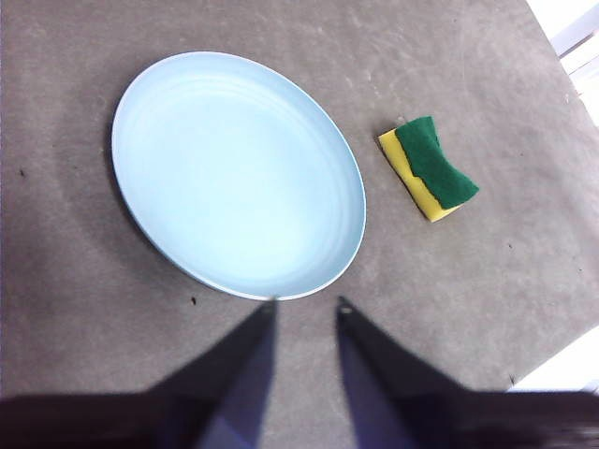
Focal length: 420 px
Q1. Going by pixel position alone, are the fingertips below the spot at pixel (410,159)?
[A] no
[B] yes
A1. B

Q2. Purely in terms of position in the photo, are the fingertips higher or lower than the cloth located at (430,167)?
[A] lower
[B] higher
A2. A

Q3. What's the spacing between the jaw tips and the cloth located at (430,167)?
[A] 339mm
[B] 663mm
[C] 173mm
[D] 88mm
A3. A

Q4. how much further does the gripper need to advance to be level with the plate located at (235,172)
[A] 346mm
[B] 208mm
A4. B

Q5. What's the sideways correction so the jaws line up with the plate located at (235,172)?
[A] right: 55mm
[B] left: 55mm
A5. B

